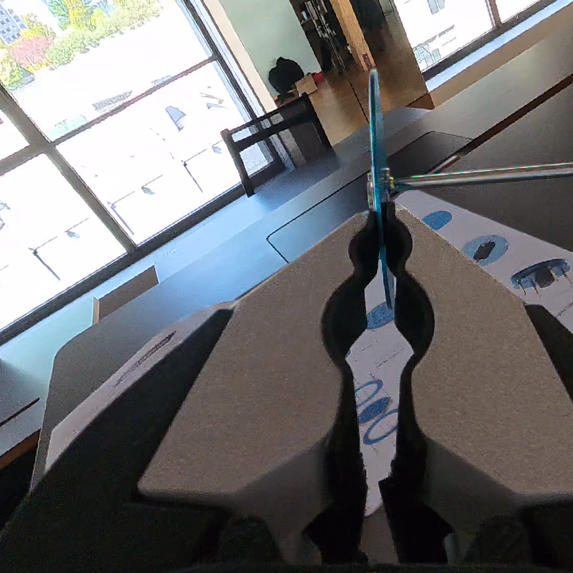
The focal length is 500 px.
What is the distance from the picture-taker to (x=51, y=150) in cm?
330.9

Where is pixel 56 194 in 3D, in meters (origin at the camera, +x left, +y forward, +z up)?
(1.348, 3.438, 0.602)

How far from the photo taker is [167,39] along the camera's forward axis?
3.25m

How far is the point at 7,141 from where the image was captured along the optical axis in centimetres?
325.2

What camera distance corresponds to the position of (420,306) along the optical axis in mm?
96

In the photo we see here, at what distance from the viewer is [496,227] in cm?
38.8

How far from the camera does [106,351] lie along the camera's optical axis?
1.927ft

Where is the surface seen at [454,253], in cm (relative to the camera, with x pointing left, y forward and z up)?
(-3.8, 10.5, 0.8)

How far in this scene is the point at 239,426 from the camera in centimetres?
7.7

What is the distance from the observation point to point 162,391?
8.6cm

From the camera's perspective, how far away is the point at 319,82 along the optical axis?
291.8 centimetres
